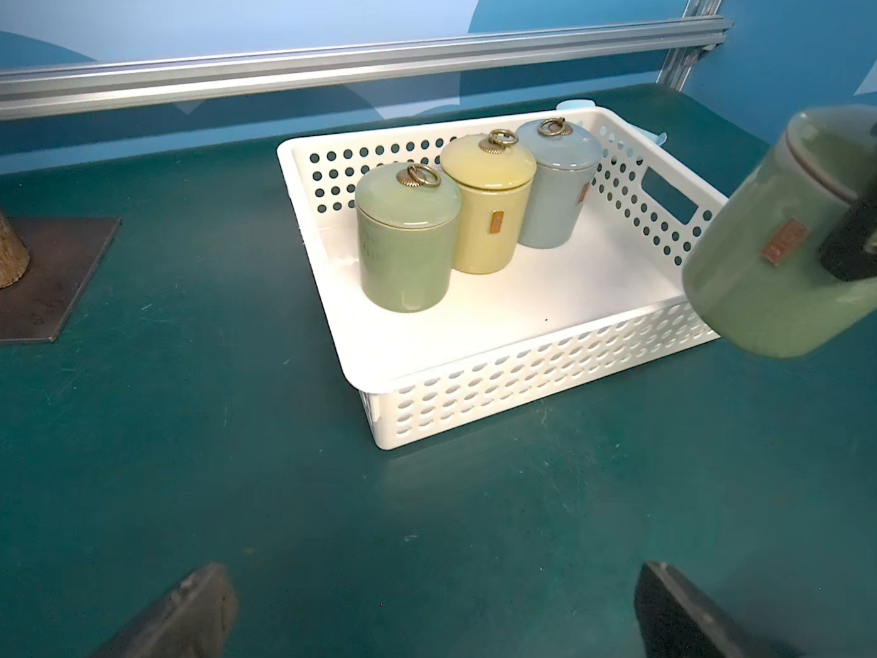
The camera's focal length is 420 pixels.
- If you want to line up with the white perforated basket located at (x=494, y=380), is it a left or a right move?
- right
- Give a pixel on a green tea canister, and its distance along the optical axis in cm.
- (x=787, y=236), 18 cm
